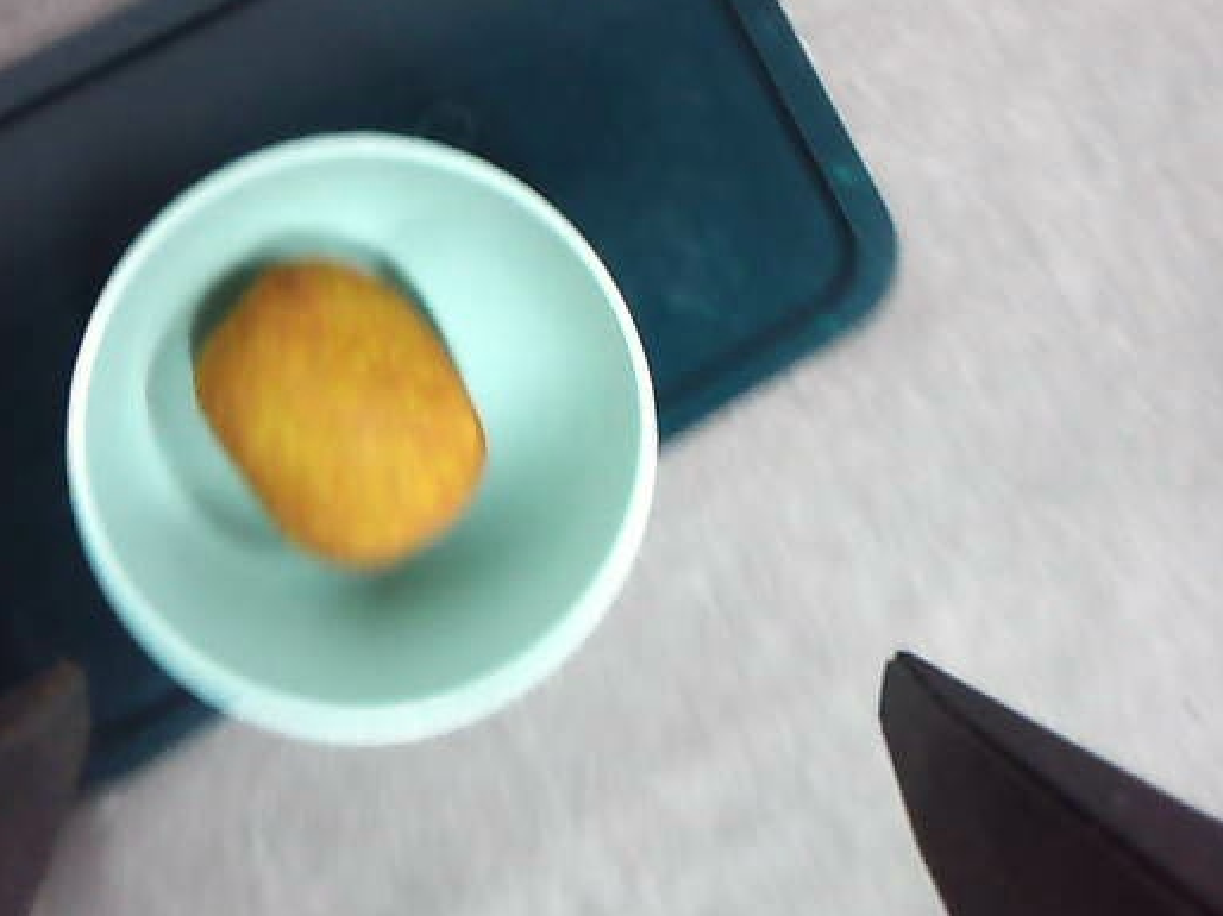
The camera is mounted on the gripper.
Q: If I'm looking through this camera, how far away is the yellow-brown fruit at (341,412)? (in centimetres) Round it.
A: 24
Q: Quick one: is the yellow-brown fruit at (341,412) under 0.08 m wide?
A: yep
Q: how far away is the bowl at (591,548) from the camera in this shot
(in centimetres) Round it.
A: 24
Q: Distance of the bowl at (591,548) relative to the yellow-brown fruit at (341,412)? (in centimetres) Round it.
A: 6
